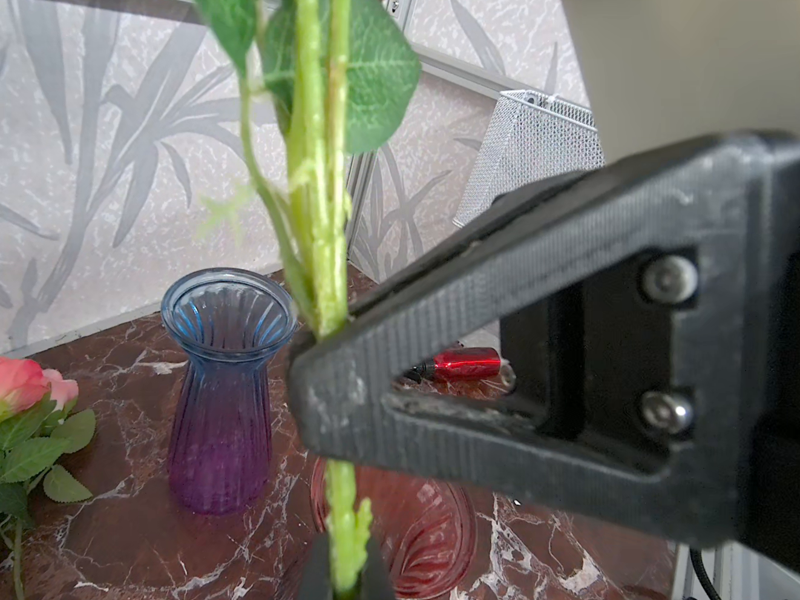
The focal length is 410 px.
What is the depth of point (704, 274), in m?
0.064
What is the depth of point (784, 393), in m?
0.069
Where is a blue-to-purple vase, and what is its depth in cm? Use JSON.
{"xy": [219, 390], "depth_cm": 32.8}
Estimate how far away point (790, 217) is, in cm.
6.4
